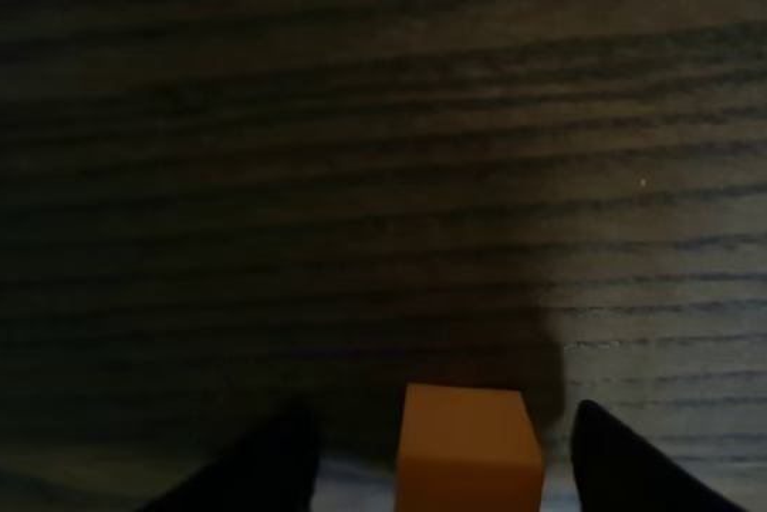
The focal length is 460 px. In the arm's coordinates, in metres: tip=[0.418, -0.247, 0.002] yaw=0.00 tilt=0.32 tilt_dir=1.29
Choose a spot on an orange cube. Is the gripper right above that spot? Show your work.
Orange cube: pixel (470, 468)
Spot straight below the gripper: (441, 427)
Error right in the picture ≈ 0.004 m
Error up in the picture ≈ 0.004 m
Picture right, in the arm's axes = (cos(yaw), sin(yaw)) = (cos(0.00), sin(0.00)) = (1.000, 0.000)
Picture up, in the arm's axes = (-sin(yaw), cos(yaw)) = (0.000, 1.000)
Move = error right × picture right + error up × picture up = 0.004 × (1.000, 0.000) + 0.004 × (0.000, 1.000) = (0.004, 0.004) m
Goal = tip + move = (0.418, -0.247) + (0.004, 0.004) = (0.422, -0.243) m
Distance to move = √(0.004² + 0.004²) = 0.006 m
Lined up (within 0.02 m)? 0.006 < 0.02, so yes
